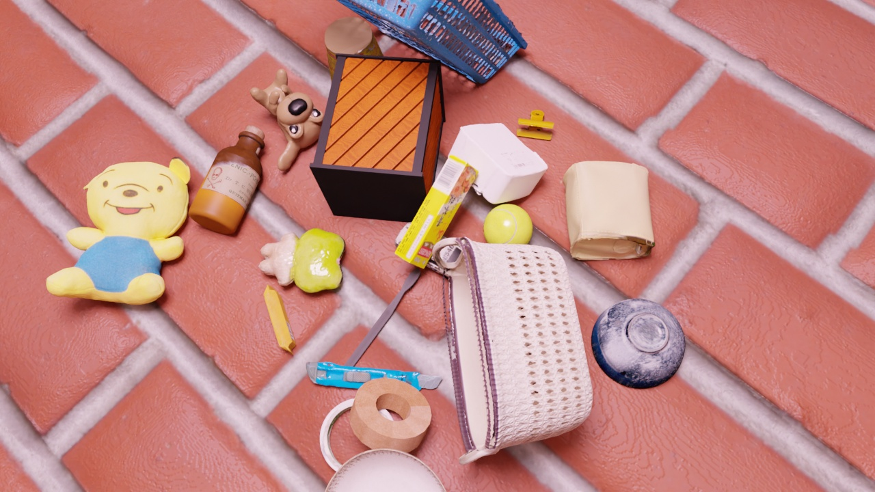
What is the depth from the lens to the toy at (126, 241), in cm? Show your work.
Opposite edges: (125, 161), (125, 304)
Physical size across the line of sight: about 19.6 cm
Size in pixels = 304 - 161 = 143 px
Focal length: about 630 px
Distance from the camera = focal length * physical size / size in pixels = 630 * 19.6 / 143 = 86.3 cm
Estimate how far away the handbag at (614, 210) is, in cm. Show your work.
Opposite edges: (608, 161), (608, 259)
Physical size across the line of sight: about 13.0 cm
Size in pixels = 259 - 161 = 98 px
Distance from the camera = focal length * physical size / size in pixels = 630 * 13.0 / 98 = 83.6 cm
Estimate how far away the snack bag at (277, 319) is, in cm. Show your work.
Opposite edges: (268, 285), (289, 353)
Physical size across the line of sight: about 9.4 cm
Size in pixels = sqrt((289 - 268)^2 + (353 - 285)^2) = 71 px
Distance from the camera = focal length * physical size / size in pixels = 630 * 9.4 / 71 = 83.4 cm
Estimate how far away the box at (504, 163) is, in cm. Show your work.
Opposite edges: (459, 129), (531, 192)
Physical size across the line of sight: about 13.1 cm
Size in pixels = sqrt((531 - 459)^2 + (192 - 129)^2) = 96 px
Distance from the camera = focal length * physical size / size in pixels = 630 * 13.1 / 96 = 86.0 cm
